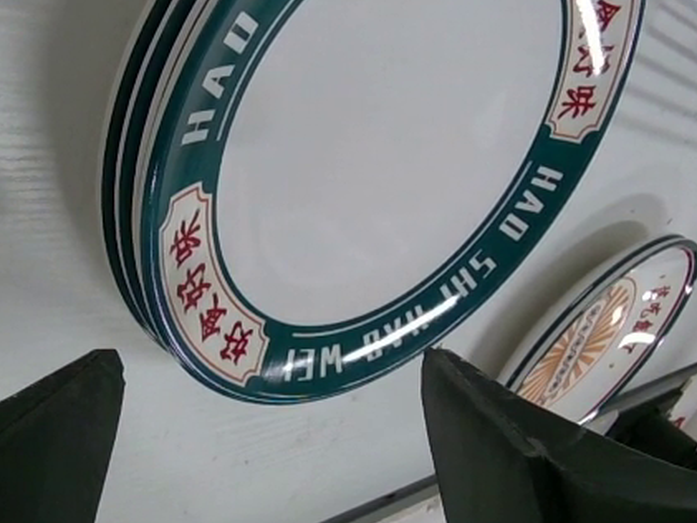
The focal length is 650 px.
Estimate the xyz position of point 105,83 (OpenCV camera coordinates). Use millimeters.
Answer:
(-58, -42, 151)

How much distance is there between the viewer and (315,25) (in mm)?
165

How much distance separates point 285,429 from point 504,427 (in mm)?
216

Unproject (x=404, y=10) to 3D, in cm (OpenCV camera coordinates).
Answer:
(1.5, -6.9, 18.2)

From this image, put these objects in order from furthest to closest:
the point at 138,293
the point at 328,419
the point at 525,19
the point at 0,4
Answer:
1. the point at 328,419
2. the point at 525,19
3. the point at 138,293
4. the point at 0,4

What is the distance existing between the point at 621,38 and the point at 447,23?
6.7 cm

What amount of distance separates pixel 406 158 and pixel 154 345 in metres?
0.105

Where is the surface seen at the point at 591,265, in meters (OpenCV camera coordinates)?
(0.152, 0.003, 0.420)

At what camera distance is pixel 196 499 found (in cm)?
28.4

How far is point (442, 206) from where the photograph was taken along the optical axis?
248 millimetres

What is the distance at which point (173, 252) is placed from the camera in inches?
6.04

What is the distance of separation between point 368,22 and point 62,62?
0.261 ft

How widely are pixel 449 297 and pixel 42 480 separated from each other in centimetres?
18.4

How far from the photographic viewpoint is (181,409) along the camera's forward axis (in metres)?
0.240

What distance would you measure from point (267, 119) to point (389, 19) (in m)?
0.044

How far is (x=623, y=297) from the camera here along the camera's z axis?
0.464 meters

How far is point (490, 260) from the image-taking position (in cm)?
26.1

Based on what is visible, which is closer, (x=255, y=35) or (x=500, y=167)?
(x=255, y=35)

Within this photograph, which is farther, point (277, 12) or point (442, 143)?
point (442, 143)

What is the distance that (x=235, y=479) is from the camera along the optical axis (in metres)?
0.295

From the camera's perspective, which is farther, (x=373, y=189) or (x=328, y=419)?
(x=328, y=419)

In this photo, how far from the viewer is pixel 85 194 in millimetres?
164

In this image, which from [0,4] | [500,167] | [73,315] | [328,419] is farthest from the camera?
[328,419]
